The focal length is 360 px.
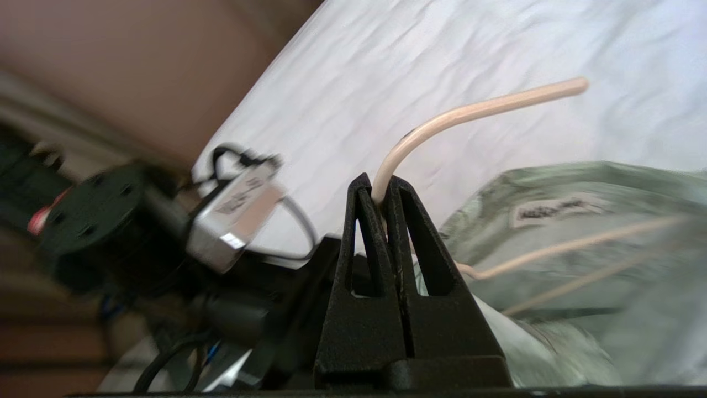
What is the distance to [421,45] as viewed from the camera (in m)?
0.65

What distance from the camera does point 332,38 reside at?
76.1 cm

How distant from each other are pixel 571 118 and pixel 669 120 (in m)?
0.10

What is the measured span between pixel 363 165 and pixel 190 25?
1.19 meters

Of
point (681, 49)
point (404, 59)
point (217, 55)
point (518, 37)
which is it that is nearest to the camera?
point (681, 49)

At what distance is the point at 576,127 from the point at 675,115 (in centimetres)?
10.3

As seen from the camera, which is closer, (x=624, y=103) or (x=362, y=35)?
(x=624, y=103)

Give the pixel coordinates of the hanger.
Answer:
(442, 118)

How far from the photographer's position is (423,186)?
541 millimetres

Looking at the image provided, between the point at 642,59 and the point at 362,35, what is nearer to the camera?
the point at 642,59

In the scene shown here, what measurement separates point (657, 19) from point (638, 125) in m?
0.16

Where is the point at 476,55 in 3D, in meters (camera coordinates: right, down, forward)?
(0.201, -0.239, 0.584)

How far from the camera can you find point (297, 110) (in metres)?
0.73

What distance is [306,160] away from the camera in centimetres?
67.3

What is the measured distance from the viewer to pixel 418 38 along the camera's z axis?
25.71 inches

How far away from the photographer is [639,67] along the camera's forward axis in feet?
1.51

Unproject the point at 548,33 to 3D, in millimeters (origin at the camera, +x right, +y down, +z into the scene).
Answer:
(297, -255, 539)

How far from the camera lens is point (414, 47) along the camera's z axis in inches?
25.64
